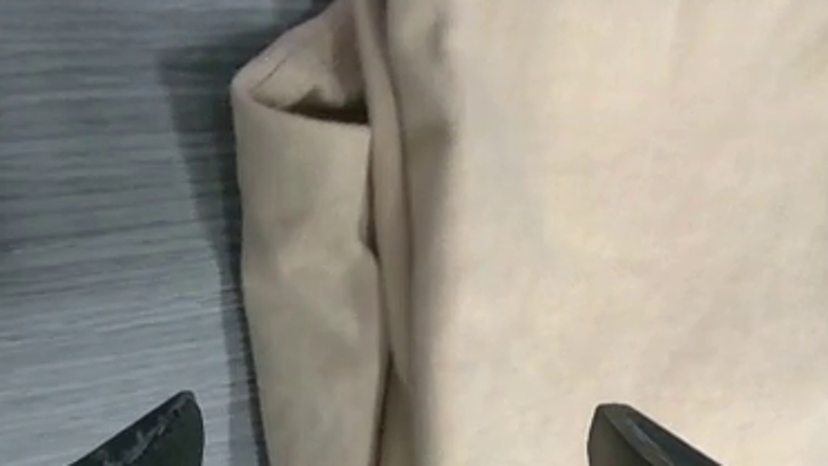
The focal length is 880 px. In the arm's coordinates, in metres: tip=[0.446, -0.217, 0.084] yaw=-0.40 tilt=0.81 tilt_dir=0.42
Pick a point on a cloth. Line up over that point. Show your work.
Cloth: pixel (561, 172)
Spot straight below the gripper: (255, 325)
Gap right in the image ≈ 0.071 m
Gap up in the image ≈ 0.029 m
Image right, in the arm's axes = (cos(yaw), sin(yaw)) = (cos(-0.40), sin(-0.40)) = (0.921, -0.389)
Image up, in the arm's axes = (-sin(yaw), cos(yaw)) = (0.389, 0.921)
Move = gap right * image right + gap up * image up = 0.071 * (0.921, -0.389) + 0.029 * (0.389, 0.921) = (0.077, -0.001) m
Goal = tip + move = (0.446, -0.217) + (0.077, -0.001) = (0.523, -0.218) m
Distance to move = sqrt(0.077^2 + (-0.001)^2) = 0.077 m
Lined up to begin with (within 0.02 m)? 0.077 >= 0.02, so no
